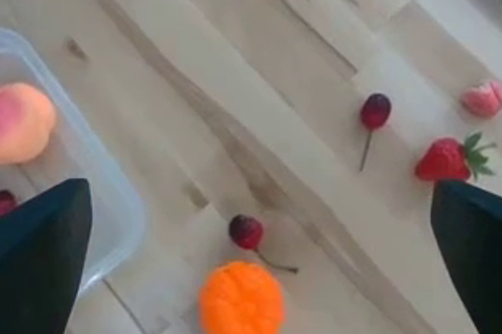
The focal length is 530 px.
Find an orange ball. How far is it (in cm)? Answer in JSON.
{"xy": [238, 299], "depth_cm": 31.0}
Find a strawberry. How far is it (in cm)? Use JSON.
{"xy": [454, 161], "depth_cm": 34.5}
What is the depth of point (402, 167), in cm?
36.9
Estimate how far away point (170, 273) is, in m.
0.350
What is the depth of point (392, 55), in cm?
39.2
